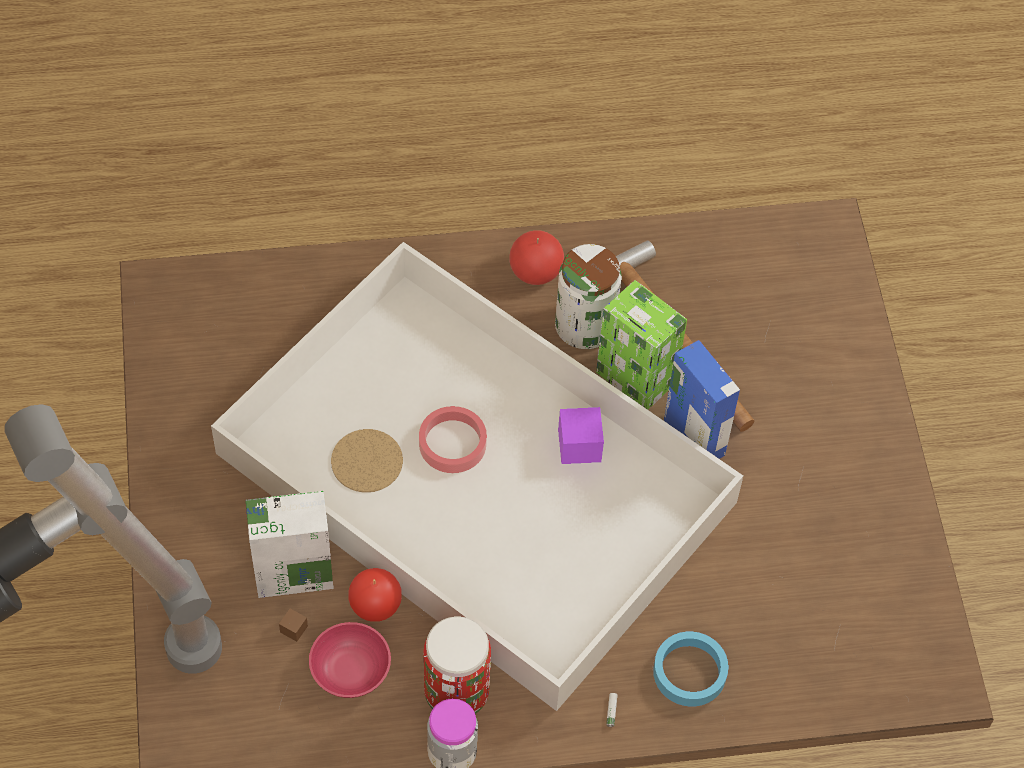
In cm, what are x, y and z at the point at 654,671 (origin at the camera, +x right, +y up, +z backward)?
(18.6, -37.5, -279.6)

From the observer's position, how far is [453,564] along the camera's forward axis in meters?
2.881

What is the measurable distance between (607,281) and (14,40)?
182.3 centimetres

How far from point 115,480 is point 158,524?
884 mm

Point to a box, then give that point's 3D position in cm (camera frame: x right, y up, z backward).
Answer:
(289,543), at (-28.3, -20.3, -273.3)

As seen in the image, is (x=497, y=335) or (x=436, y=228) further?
(x=436, y=228)

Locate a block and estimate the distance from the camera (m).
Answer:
(580, 435), 2.929 m

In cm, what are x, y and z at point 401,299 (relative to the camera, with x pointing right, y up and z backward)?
(-16.0, 12.2, -310.6)

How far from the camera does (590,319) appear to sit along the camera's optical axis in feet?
9.847

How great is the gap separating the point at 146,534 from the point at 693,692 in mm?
748

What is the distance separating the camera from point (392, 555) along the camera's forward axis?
2805 mm

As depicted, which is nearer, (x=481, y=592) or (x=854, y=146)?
(x=481, y=592)

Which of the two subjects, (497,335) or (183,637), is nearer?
(183,637)

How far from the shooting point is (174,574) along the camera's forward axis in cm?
258.7

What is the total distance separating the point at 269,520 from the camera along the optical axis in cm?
272.5

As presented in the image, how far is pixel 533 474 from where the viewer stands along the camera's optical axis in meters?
2.958

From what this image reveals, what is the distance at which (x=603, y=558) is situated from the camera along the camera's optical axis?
2.893 m

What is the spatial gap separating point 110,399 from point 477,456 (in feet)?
3.697

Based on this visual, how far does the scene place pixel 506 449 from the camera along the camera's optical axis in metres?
2.978
